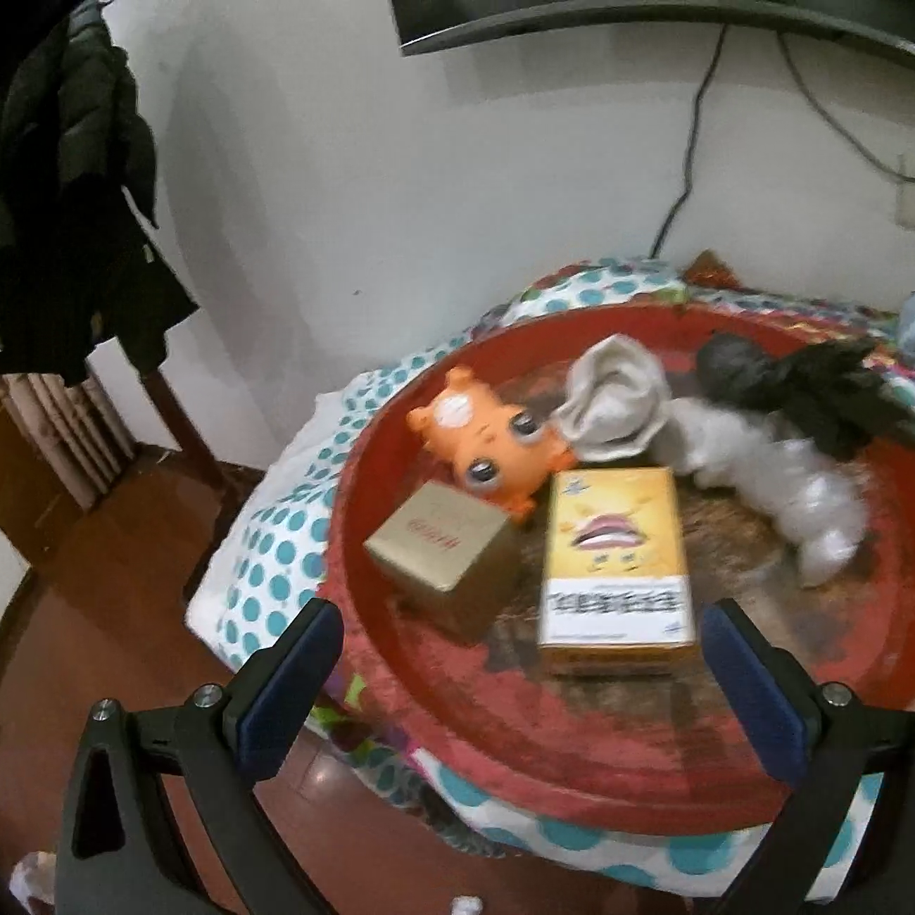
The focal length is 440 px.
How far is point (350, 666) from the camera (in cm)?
16.7
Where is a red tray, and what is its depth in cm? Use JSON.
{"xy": [654, 757], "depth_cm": 12.4}
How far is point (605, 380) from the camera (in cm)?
20.1
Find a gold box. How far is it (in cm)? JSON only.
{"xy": [447, 547], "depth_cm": 15.2}
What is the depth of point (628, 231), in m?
0.420
